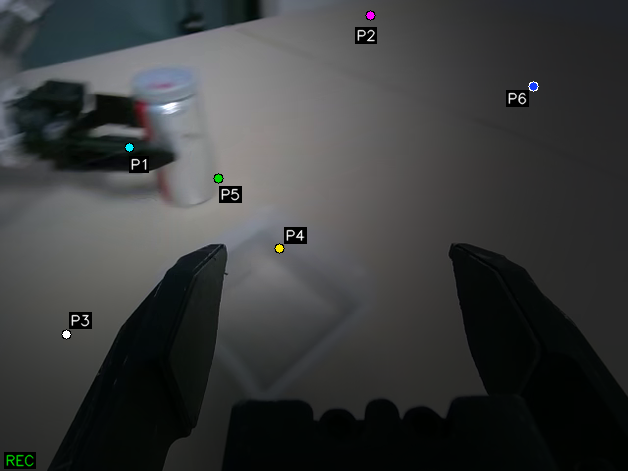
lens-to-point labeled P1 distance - 319 mm
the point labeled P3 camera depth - 271 mm
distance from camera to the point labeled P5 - 409 mm
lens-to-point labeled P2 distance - 893 mm
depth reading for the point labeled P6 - 572 mm
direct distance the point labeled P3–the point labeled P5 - 205 mm
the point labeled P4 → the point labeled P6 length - 498 mm
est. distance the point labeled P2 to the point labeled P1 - 780 mm
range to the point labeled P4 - 323 mm
